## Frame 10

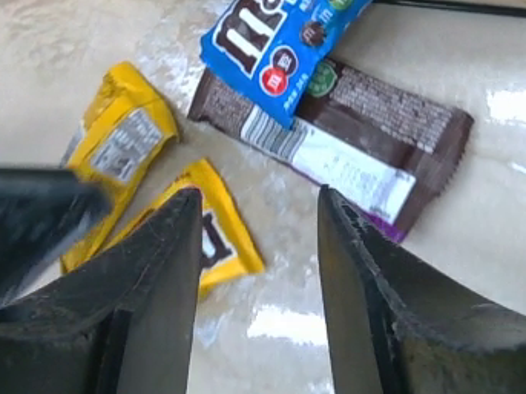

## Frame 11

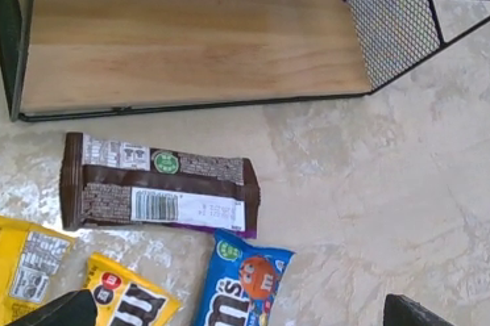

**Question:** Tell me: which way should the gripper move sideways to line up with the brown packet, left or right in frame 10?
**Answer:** Right.

